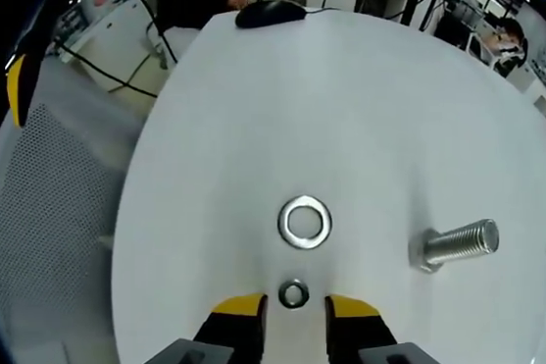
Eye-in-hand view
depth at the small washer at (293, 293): 0.122 metres
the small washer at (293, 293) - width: 0.019 metres
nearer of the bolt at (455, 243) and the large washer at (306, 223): the bolt
